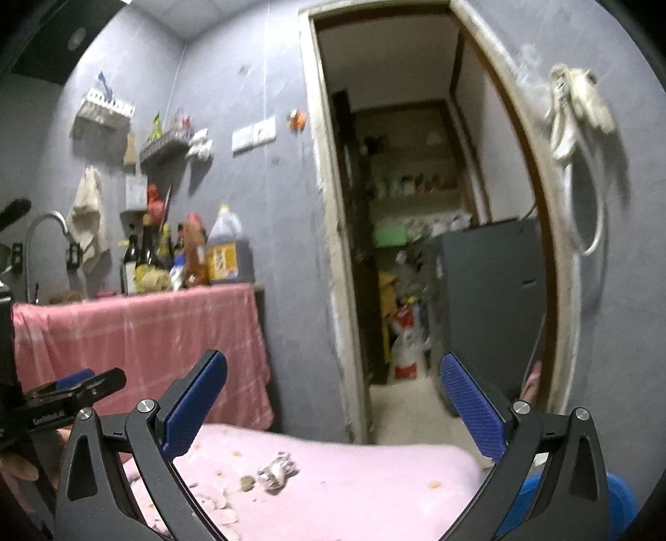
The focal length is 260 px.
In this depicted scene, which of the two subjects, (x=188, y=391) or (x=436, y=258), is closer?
(x=188, y=391)

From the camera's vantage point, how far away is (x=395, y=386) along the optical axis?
1.449 m

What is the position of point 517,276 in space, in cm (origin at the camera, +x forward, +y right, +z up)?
(87.3, 79.3, 0.7)

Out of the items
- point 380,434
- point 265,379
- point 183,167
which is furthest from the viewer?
point 380,434

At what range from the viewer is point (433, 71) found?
4.305 ft

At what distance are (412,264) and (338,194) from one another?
1.029 m

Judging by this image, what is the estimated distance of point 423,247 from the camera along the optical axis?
1439 mm

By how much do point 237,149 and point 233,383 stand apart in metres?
0.732

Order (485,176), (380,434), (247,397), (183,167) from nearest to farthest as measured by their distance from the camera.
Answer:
(247,397) → (183,167) → (380,434) → (485,176)

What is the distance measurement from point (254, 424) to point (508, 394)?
1.096 m

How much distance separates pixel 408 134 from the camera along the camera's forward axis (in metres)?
1.801

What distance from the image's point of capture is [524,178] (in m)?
0.896

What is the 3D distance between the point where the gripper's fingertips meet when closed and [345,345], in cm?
60.1

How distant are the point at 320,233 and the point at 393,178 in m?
1.430

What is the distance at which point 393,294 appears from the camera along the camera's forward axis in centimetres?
159.8

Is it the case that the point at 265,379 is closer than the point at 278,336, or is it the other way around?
the point at 265,379

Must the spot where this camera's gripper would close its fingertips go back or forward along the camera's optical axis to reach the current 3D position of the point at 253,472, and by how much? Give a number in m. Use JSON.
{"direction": "forward", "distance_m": 0.129}

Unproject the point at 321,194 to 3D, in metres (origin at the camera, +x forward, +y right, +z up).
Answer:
(0.703, -0.026, 0.238)

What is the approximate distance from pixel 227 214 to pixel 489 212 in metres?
1.644

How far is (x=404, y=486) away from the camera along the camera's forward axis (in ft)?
0.677

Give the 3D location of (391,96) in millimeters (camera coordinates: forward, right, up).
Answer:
(1673, 498, 1488)

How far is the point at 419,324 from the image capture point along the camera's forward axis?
1537 millimetres

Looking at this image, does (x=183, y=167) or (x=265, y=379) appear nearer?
(x=265, y=379)

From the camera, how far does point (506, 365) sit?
0.891 m

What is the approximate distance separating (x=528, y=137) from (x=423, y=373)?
143.1cm

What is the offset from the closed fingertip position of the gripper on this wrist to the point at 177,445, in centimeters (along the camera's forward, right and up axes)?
(-7.1, -5.0, -1.8)

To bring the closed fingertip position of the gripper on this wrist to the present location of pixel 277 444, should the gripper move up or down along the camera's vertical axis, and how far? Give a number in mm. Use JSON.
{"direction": "down", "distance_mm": 219}
